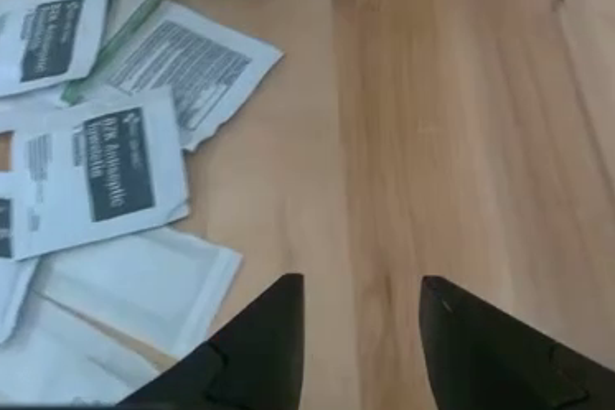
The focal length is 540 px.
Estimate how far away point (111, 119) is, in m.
0.180
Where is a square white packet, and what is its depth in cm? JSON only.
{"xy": [98, 155], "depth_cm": 17.6}
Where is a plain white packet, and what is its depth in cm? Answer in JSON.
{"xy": [144, 282], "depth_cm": 15.7}
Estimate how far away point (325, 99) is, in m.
0.176
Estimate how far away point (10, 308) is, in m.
0.158
